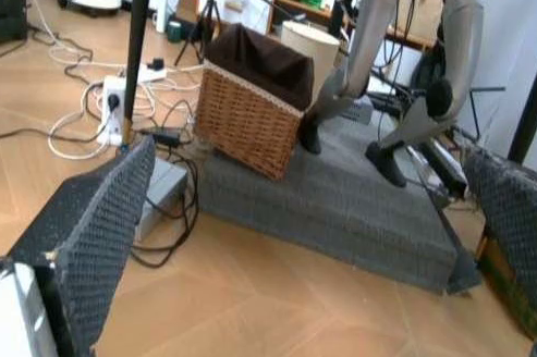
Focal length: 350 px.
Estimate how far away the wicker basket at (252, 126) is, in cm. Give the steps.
Actual size ≈ 29.3 cm
Edges: (199, 98), (292, 148)
Size in the image = √((292 - 199)² + (148 - 98)²) = 106 px
Distance from the camera = focal length · actual size / size in the image = 350 · 29.3 / 106 = 96.7 cm
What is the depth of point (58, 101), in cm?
133.7
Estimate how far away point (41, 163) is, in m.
1.032
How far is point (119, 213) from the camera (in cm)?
9.2
